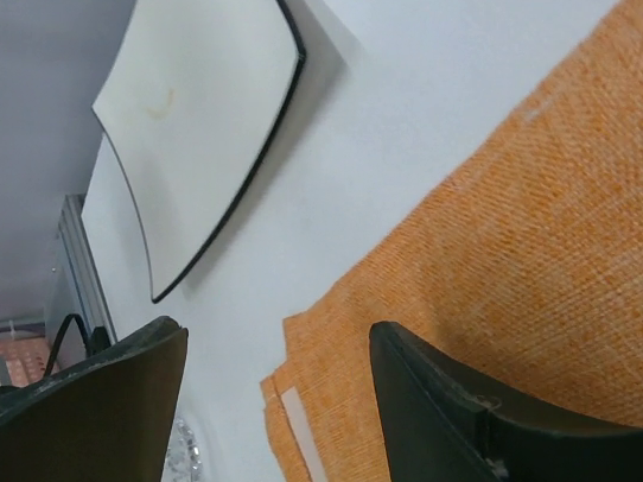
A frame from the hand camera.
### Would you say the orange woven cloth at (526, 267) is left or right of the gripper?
right

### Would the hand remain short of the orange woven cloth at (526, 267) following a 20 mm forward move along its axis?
No

